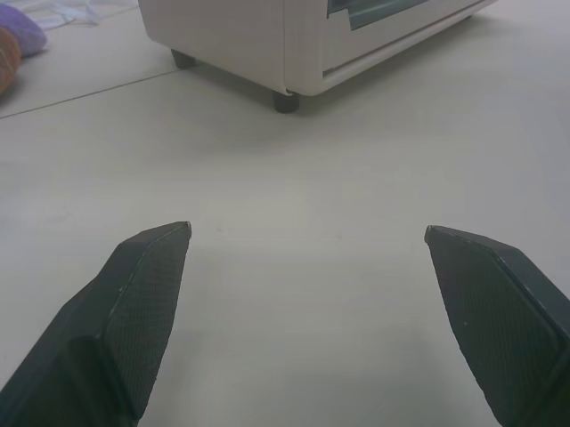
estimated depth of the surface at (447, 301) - 87 mm
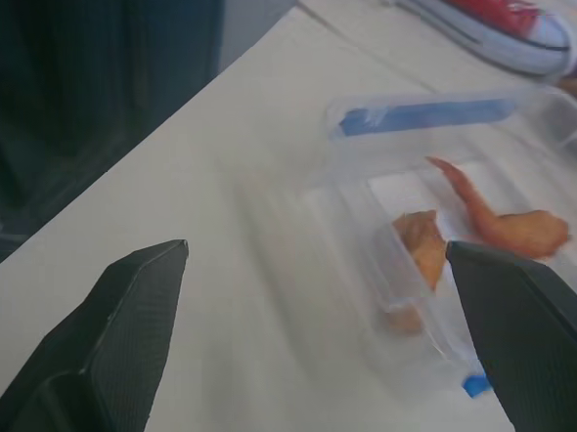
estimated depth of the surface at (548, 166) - 307 mm
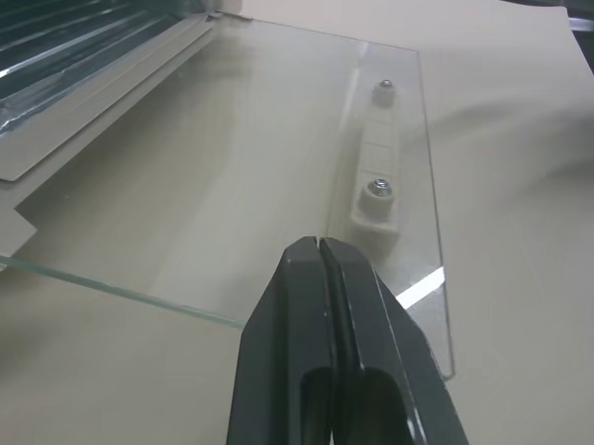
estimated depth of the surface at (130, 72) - 176 mm
